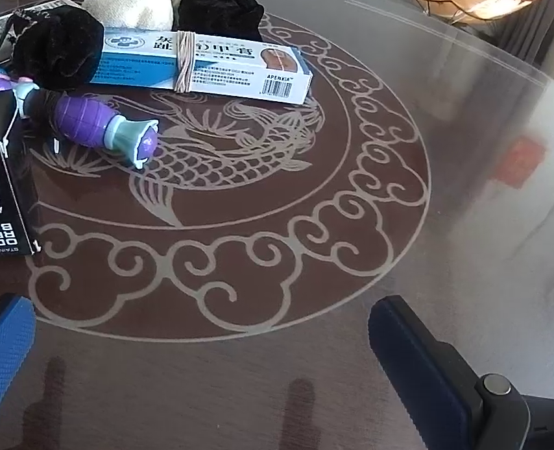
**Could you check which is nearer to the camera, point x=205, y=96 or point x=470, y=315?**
Point x=470, y=315.

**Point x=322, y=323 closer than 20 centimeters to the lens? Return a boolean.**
True

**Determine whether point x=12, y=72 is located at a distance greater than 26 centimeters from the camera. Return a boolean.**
False

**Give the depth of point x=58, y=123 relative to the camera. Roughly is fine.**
16 centimeters.

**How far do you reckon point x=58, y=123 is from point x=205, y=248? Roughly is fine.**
9 centimeters.

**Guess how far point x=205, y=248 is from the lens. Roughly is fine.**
16 centimeters.

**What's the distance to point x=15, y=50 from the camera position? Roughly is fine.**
16 centimeters.

